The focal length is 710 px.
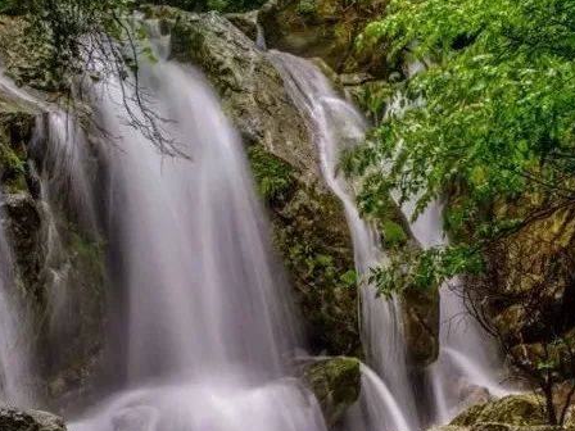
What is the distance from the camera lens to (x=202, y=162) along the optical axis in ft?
44.7

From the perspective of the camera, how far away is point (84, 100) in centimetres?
1314

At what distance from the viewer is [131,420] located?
9748 mm

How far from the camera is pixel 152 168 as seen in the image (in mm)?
13173

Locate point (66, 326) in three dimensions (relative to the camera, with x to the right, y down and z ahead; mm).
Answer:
(-3225, 1617, 10703)

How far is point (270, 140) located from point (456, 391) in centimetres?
583

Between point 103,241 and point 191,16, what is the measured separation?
271 inches

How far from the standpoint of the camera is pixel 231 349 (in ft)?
38.6

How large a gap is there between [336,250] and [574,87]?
8370 mm

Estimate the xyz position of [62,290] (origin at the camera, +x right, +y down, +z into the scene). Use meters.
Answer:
(-3.31, 1.10, 10.77)

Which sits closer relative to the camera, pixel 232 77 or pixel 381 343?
pixel 381 343

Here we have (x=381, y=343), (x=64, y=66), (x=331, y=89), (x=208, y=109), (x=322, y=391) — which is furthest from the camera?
(x=331, y=89)

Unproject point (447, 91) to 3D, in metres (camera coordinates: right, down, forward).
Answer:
(1.26, -0.98, 5.51)

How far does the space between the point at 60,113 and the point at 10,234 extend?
121 inches

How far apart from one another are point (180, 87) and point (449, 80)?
10.1 m

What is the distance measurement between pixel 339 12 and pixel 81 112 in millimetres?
8425

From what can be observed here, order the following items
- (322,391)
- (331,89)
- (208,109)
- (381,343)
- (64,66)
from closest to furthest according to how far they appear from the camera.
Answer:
1. (64,66)
2. (322,391)
3. (381,343)
4. (208,109)
5. (331,89)

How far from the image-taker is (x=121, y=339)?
451 inches

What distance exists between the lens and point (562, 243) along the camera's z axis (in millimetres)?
11937

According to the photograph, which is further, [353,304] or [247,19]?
[247,19]

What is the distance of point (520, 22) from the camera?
505 cm

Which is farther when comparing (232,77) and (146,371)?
(232,77)

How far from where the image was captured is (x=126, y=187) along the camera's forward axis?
12653 mm
